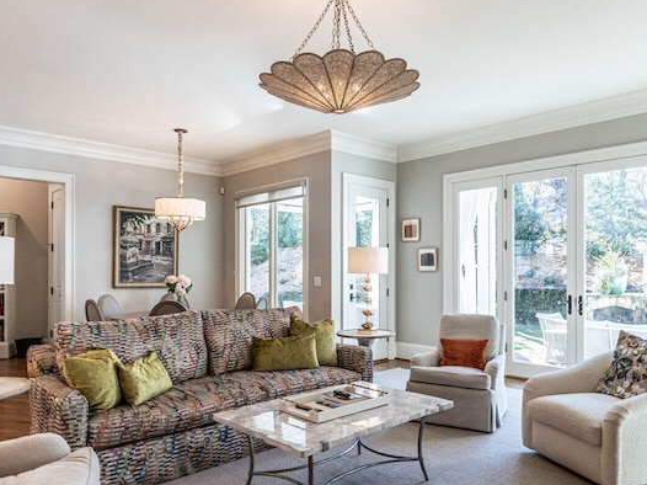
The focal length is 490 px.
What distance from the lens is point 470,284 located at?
569 centimetres

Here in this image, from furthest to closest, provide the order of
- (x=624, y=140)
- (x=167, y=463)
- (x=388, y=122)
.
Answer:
(x=388, y=122) > (x=624, y=140) > (x=167, y=463)

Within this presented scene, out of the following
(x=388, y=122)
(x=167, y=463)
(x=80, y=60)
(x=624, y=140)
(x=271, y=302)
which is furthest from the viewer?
(x=271, y=302)

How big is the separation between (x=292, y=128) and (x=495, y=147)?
2.31 metres

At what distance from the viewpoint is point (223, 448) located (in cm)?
303

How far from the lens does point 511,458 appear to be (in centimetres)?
308

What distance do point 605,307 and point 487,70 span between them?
100 inches

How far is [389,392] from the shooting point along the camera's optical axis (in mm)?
2973

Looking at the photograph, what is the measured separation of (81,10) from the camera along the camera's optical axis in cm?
303

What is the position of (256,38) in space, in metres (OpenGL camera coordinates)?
(-0.45, 1.38, -3.37)

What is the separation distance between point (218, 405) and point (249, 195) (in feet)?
14.3

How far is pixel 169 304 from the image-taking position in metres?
4.65

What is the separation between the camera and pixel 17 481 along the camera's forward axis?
6.19 feet

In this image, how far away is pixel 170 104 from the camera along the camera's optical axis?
4.74 meters

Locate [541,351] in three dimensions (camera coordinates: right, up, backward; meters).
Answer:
(2.30, -1.15, -5.05)

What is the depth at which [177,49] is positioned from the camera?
3.56 m

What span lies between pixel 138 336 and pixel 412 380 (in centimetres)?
211

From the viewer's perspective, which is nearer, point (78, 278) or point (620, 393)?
point (620, 393)

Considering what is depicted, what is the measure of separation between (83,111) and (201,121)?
1.14 metres

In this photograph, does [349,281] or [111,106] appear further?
[349,281]

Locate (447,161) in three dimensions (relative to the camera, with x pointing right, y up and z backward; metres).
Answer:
(1.51, 0.98, -5.92)

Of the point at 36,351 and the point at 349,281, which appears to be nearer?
the point at 36,351

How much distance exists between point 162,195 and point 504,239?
4.58 meters
